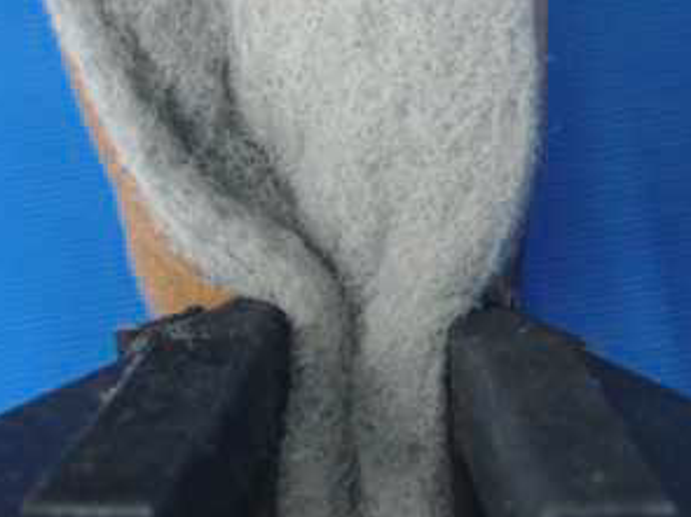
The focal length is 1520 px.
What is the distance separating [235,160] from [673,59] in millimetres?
52

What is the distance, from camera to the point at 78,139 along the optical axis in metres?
0.181

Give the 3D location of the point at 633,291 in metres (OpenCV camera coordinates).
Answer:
(0.033, 0.004, 0.172)

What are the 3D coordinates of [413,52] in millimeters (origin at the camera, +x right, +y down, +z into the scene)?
(7, -21, 153)

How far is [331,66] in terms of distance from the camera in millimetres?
155

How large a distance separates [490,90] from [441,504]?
4.2 centimetres

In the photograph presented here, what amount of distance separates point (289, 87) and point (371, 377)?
0.031 meters

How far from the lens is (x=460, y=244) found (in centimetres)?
15.2

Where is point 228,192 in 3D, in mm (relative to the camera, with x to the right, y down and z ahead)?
(-12, -7, 157)

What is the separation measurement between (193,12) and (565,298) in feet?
0.174

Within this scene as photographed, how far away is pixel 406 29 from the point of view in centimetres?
15.3

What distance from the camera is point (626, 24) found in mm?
173

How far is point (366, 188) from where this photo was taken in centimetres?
15.5

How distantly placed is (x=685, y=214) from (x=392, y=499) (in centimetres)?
4.8

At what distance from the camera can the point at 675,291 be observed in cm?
17.2

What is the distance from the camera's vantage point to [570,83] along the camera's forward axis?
0.569ft

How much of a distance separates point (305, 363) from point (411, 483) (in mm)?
16

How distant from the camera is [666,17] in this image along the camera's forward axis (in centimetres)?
17.3
